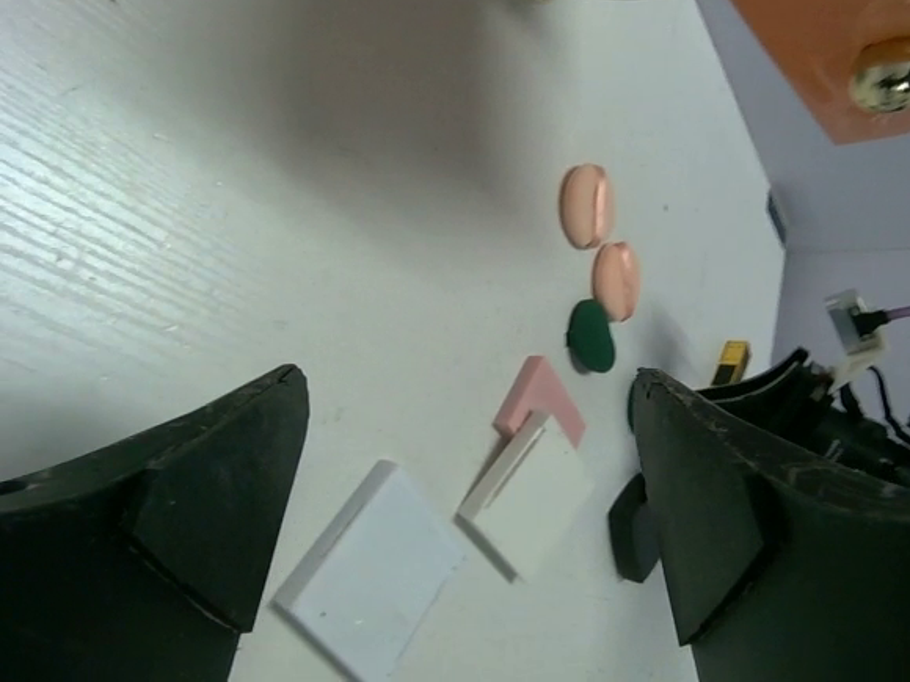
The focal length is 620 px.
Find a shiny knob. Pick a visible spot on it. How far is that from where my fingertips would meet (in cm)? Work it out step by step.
Where the fingertips would meet: pixel (468, 380), depth ~ 14.9 cm
Shiny knob: pixel (895, 71), depth ~ 17.9 cm
Ahead = object depth - fingertip depth = 17.9 - 14.9 = 3.0 cm
Right of the fingertips ~ 12.5 cm
Down from the fingertips ~ -8.8 cm
Distance = sqrt(ahead**2 + right**2 + down**2) = sqrt(3.0**2 + 12.5**2 + (-8.8)**2) = 15.6 cm
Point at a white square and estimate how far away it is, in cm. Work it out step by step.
Position in the image: (364, 587)
Edges: (322, 648), (430, 508)
Size in pixels = sqrt((430 - 322)**2 + (648 - 508)**2) = 177 px
True size ~ 7.5 cm
Depth = focal length * true size / size in pixels = 620 * 7.5 / 177 = 26.3 cm
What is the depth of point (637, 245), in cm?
50.0
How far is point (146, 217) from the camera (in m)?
0.207
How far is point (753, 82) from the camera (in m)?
0.664
